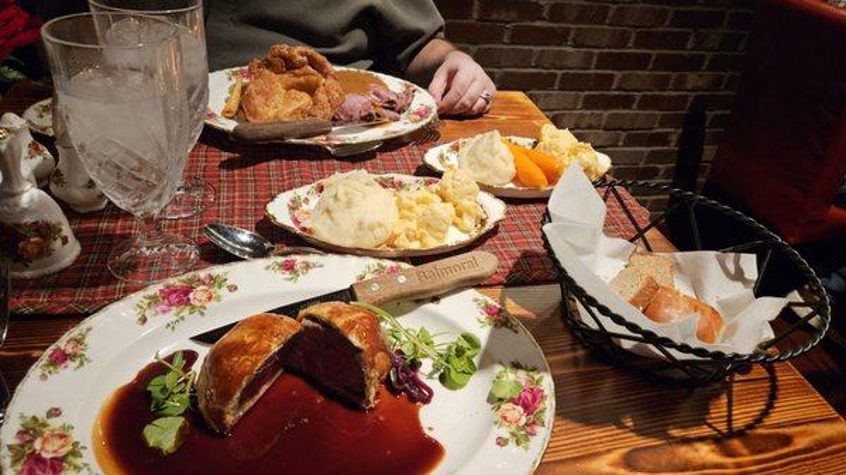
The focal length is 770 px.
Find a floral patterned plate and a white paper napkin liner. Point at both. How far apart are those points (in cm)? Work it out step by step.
Floral patterned plate: pixel (308, 196), depth ≈ 67.4 cm
White paper napkin liner: pixel (690, 275), depth ≈ 61.4 cm
Gap in the image plane ≈ 32.2 cm
Depth gap = 67.4 - 61.4 = 6.0 cm
Straight-line distance = √(gap in the image plane² + depth gap²) = √(32.2² + 6.0²) = 32.8 cm
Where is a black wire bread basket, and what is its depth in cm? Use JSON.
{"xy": [698, 237], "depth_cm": 62.0}
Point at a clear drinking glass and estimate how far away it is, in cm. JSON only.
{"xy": [126, 126], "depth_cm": 55.1}
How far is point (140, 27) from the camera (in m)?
0.60
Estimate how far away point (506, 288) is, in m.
0.62
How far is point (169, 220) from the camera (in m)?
0.66
